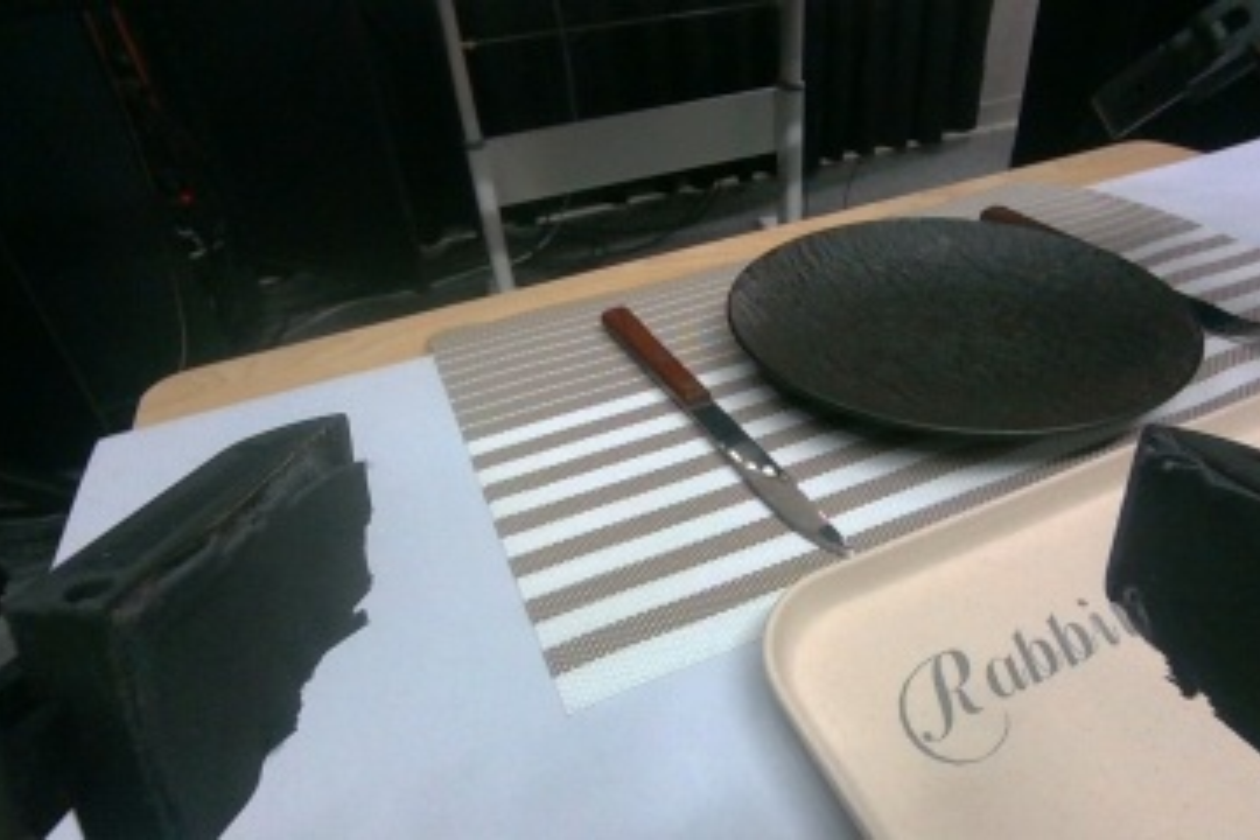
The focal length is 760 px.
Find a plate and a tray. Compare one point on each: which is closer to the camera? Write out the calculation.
Plate: at (939, 323), depth: about 37.3 cm
Tray: at (1079, 754), depth: about 19.8 cm
Compare the depths: 19.8 < 37.3
Answer: tray
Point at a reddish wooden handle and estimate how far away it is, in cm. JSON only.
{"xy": [624, 327], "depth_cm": 39.4}
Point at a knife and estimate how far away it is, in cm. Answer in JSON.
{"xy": [764, 477], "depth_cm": 29.8}
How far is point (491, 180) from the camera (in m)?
1.66
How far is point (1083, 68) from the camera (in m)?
1.37
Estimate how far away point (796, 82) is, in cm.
174.4
